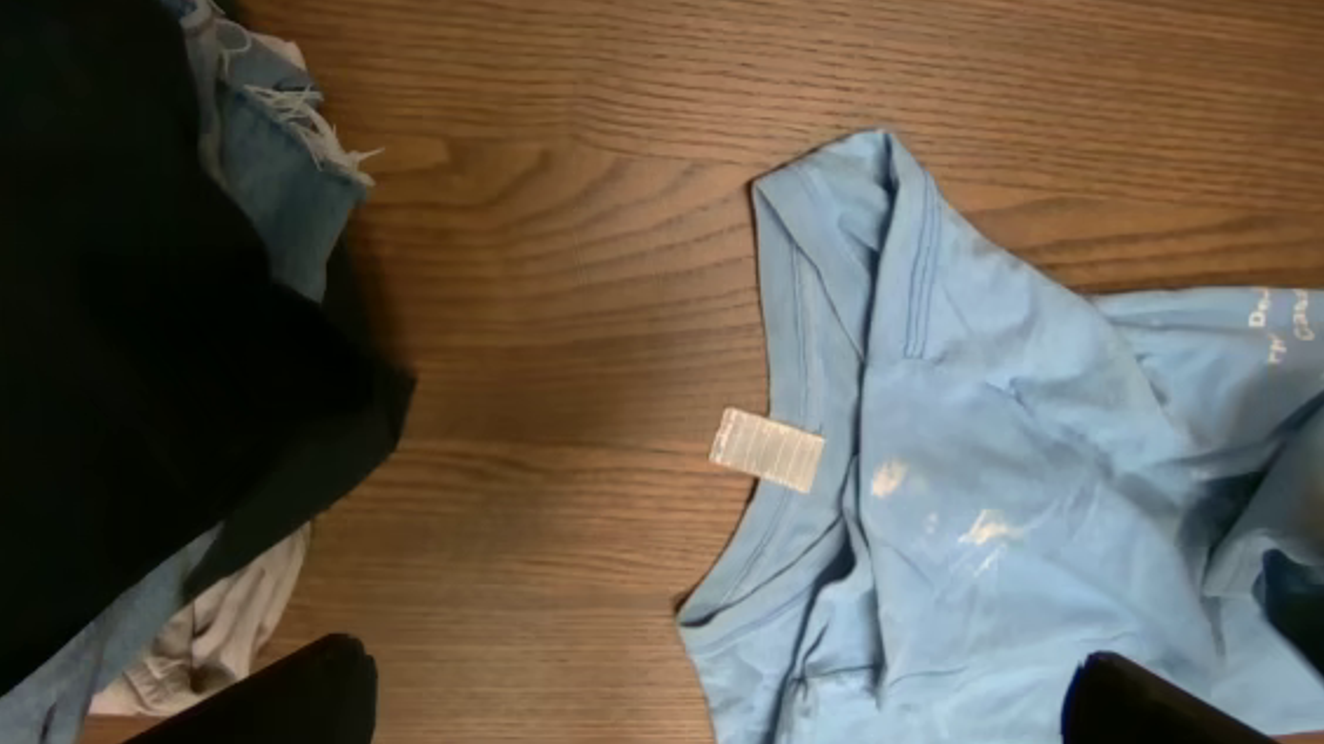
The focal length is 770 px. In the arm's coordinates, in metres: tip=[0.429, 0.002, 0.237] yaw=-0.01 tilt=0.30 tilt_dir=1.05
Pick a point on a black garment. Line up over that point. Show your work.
Black garment: pixel (163, 367)
Spot straight below the gripper: (639, 375)
Error right in the image ~ -0.098 m
Error up in the image ~ 0.030 m
Image right, in the arm's axes = (cos(yaw), sin(yaw)) = (cos(-0.01), sin(-0.01)) = (1.000, -0.010)
Image up, in the arm's axes = (-sin(yaw), cos(yaw)) = (0.010, 1.000)
Move = error right * image right + error up * image up = -0.098 * (1.000, -0.010) + 0.030 * (0.010, 1.000) = (-0.098, 0.031) m
Goal = tip + move = (0.429, 0.002) + (-0.098, 0.031) = (0.331, 0.033) m
Length of the move = sqrt((-0.098)**2 + 0.031**2) = 0.103 m
Lined up to begin with (within 0.02 m)? 0.103 >= 0.02, so no
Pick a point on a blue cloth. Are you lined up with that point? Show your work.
Blue cloth: pixel (1034, 522)
Spot straight below the gripper: (639, 375)
Error right in the image ~ 0.181 m
Error up in the image ~ -0.068 m
Image right, in the arm's axes = (cos(yaw), sin(yaw)) = (cos(-0.01), sin(-0.01)) = (1.000, -0.010)
Image up, in the arm's axes = (-sin(yaw), cos(yaw)) = (0.010, 1.000)
Move = error right * image right + error up * image up = 0.181 * (1.000, -0.010) + (-0.068) * (0.010, 1.000) = (0.180, -0.070) m
Goal = tip + move = (0.429, 0.002) + (0.180, -0.070) = (0.609, -0.068) m
Length of the move = sqrt(0.180**2 + (-0.070)**2) = 0.193 m
Lined up (within 0.02 m)? 0.193 >= 0.02, so no
